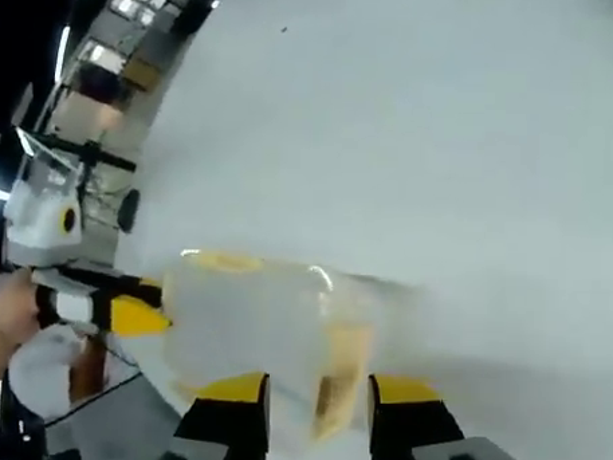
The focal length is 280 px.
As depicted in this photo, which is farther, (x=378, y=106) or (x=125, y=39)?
(x=125, y=39)

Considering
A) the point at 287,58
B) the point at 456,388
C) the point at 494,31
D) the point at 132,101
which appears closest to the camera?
the point at 456,388

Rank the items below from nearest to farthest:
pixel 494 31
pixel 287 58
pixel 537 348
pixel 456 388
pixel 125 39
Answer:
pixel 537 348
pixel 456 388
pixel 494 31
pixel 287 58
pixel 125 39

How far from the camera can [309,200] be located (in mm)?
249

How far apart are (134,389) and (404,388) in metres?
0.498

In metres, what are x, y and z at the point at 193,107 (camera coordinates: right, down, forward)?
(-0.221, -0.240, 0.490)

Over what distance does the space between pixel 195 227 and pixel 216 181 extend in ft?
0.222

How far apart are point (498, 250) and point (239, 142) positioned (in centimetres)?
30.9

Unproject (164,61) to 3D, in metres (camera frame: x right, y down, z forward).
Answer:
(-2.492, -2.956, 3.864)

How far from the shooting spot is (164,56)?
3.821 metres

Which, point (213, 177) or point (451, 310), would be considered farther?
point (213, 177)

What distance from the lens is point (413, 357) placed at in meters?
0.163

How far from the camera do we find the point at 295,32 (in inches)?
13.62

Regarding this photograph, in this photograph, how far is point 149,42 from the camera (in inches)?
138.81

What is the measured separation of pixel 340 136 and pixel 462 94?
0.373 ft

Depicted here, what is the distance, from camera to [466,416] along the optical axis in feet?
0.426

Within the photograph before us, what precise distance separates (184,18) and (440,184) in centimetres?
528.3

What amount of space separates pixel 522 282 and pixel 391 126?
15.4cm

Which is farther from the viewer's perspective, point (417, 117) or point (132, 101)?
point (132, 101)

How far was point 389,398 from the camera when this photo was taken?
0.270 feet

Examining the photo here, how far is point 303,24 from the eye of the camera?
341mm

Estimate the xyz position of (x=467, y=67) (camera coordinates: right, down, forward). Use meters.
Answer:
(0.132, -0.137, 0.181)

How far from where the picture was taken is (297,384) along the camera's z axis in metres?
0.211
